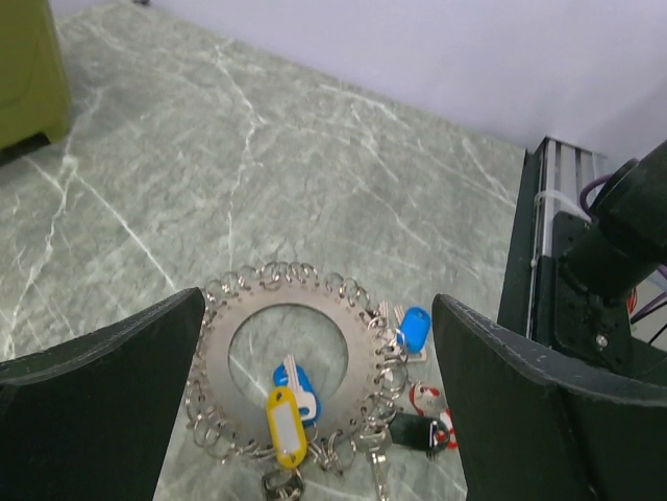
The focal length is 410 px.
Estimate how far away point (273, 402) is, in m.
0.264
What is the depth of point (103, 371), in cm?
8.7
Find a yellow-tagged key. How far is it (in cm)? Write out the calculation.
Pixel: (288, 433)
Endpoints: (276, 388), (296, 467)
Span in pixels = √((296 - 276)² + (467 - 388)²) = 81 px
True span ≈ 4.9 cm
Distance from the camera = focal length · true span / span in pixels = 410 · 4.9 / 81 = 24.8 cm
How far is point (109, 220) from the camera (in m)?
0.355
